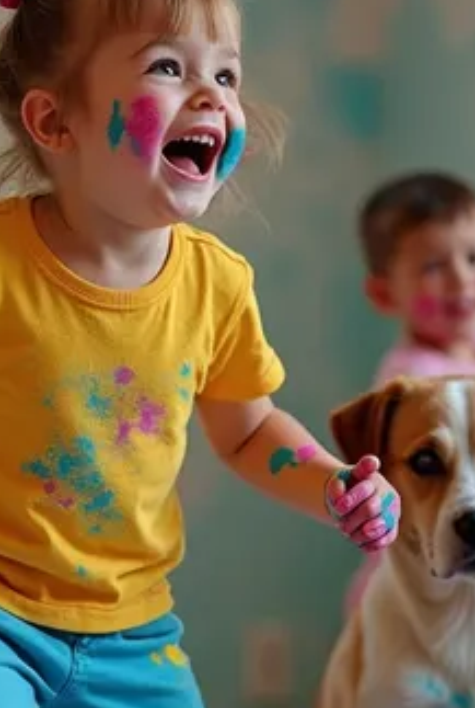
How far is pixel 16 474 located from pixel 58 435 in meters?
0.05

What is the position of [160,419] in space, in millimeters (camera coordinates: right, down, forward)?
(-67, 58, 1914)

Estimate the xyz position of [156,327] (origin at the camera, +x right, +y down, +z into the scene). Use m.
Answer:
(-0.07, -0.02, 1.93)

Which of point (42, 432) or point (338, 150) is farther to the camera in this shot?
point (338, 150)

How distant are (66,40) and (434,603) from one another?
2.43 feet

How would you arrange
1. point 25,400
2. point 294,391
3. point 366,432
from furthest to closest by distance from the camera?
point 294,391
point 366,432
point 25,400

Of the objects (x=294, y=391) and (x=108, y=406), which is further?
(x=294, y=391)

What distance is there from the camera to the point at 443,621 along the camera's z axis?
2.31 meters

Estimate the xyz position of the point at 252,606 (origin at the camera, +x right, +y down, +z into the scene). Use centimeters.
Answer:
(3, 48, 413)

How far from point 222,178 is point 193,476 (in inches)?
84.1

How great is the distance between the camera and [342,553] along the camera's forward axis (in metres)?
4.19

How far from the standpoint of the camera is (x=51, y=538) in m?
1.85

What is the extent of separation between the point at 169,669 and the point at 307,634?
225 centimetres

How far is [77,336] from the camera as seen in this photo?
188cm

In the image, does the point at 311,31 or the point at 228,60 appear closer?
the point at 228,60

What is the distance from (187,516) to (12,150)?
206 centimetres

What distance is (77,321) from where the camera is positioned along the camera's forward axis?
74.3 inches

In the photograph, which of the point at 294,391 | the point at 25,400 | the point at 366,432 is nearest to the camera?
the point at 25,400

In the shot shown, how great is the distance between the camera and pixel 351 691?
241 cm

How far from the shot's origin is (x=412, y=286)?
3.28m

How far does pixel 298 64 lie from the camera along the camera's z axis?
165 inches

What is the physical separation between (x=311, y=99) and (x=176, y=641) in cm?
236

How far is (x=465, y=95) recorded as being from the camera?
405cm
